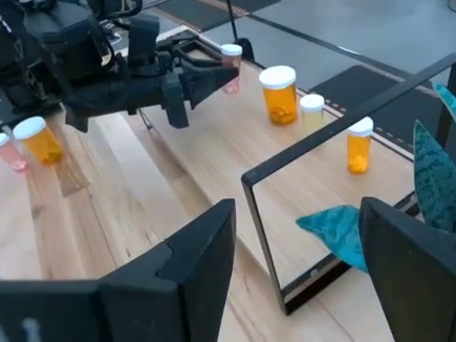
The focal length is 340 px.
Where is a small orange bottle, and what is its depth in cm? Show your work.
Location: (34, 133)
Edges: (30, 150), (50, 131)
Size in pixels = sqrt((50 - 30)**2 + (150 - 131)**2) = 28 px
Real size ~ 4.0 cm
Distance = focal length * real size / size in pixels = 340 * 4.0 / 28 = 48.6 cm
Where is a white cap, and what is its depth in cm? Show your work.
Location: (276, 78)
Edges: (259, 78), (295, 78)
Size in pixels = 295 - 259 = 36 px
Real size ~ 4.4 cm
Distance = focal length * real size / size in pixels = 340 * 4.4 / 36 = 41.6 cm
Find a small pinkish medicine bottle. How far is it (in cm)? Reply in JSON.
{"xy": [1, 143], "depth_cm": 50.4}
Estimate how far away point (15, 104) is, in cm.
64.0
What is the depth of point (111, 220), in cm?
43.0
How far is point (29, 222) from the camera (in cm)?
44.9
